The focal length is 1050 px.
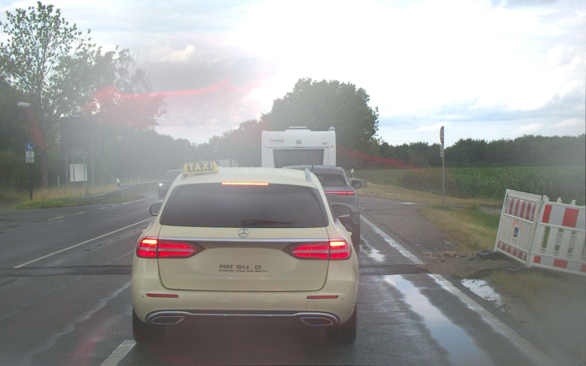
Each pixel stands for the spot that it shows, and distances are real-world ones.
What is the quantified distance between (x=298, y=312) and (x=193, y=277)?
2.65 feet

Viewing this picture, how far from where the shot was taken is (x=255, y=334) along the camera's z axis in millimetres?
7591

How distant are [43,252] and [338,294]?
12087mm

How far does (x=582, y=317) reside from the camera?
10104 millimetres

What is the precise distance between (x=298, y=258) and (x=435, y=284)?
6161 mm

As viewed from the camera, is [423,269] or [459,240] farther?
[459,240]

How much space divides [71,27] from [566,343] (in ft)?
190

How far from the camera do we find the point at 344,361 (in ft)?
24.9

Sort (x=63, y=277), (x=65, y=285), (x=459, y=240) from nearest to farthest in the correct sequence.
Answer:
1. (x=65, y=285)
2. (x=63, y=277)
3. (x=459, y=240)

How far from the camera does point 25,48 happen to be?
6267 cm

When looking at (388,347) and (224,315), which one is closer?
(224,315)

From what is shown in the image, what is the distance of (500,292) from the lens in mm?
14026

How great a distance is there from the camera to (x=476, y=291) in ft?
42.3

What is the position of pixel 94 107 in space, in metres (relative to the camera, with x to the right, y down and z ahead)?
(-11.96, -4.34, 63.65)

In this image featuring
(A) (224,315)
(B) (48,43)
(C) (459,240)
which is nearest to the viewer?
(A) (224,315)

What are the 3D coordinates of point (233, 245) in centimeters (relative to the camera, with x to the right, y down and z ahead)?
(-42, 47, 758)

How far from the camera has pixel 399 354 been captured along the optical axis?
817 centimetres

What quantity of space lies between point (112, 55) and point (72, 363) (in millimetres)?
71882

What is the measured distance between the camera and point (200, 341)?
7.40 metres

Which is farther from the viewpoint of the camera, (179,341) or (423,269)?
(423,269)

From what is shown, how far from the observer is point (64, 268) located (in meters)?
15.7

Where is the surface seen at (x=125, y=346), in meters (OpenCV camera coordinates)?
(-1.22, 1.23, 7.73)

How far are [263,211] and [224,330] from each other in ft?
2.95
